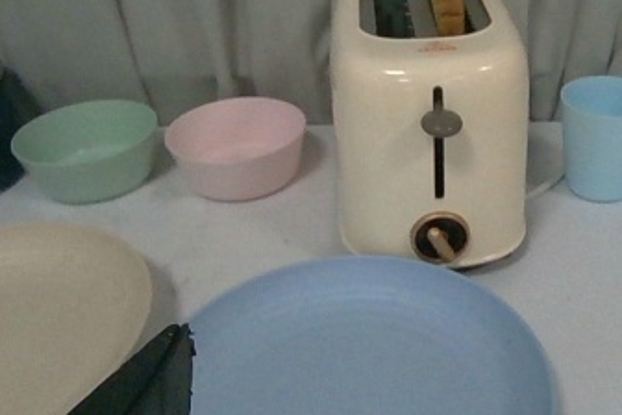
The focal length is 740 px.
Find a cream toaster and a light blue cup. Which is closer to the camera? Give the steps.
Cream toaster: at (428, 104), depth ≈ 44.7 cm
Light blue cup: at (621, 108), depth ≈ 60.7 cm
Comparison: 44.7 < 60.7
Closer to the camera: cream toaster
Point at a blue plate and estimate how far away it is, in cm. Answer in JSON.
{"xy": [374, 406], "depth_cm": 41.8}
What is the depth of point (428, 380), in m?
0.433
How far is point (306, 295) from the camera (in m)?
0.484
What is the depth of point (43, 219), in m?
0.599
